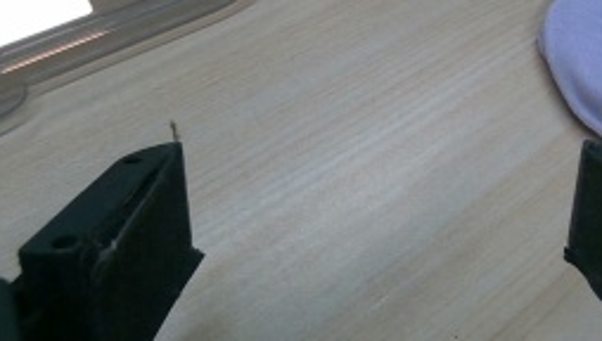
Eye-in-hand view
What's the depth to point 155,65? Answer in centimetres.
15.4 cm
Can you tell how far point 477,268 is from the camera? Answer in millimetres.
131 mm
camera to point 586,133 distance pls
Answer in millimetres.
153 mm
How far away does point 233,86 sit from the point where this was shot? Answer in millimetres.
152 mm
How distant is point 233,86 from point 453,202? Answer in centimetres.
7.2 cm
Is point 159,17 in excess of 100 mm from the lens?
Yes
